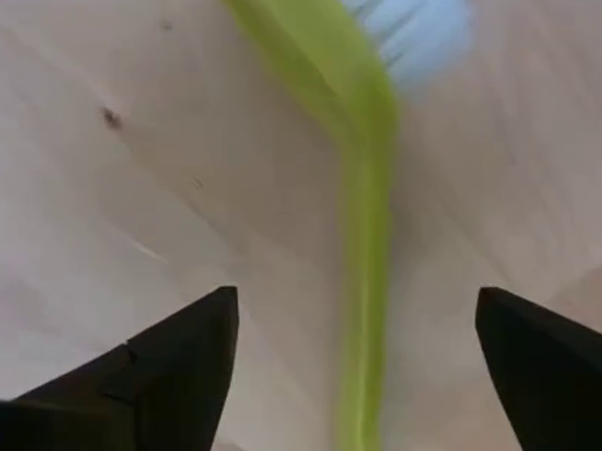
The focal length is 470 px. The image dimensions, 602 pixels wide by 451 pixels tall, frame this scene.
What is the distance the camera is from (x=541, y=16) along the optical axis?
10.7 centimetres

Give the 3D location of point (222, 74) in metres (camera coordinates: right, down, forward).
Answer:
(-0.018, -0.035, 0.108)

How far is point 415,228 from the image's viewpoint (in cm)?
12.5

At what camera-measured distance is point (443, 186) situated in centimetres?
12.1

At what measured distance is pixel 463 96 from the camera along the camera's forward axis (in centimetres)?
11.3

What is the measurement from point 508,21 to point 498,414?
0.278 ft

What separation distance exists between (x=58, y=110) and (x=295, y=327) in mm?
83

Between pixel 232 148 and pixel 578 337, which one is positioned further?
pixel 232 148

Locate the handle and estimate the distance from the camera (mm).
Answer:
(360,247), 126 mm

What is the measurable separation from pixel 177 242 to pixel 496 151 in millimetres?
85

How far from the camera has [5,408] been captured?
3.5cm

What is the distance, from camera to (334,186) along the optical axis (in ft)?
0.391

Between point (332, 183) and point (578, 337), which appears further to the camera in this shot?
point (332, 183)

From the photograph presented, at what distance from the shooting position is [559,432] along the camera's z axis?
0.215 feet

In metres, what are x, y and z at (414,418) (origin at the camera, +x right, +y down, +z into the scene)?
(0.036, 0.061, 0.149)

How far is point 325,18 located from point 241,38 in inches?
0.76

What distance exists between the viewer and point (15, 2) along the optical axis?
0.101 m
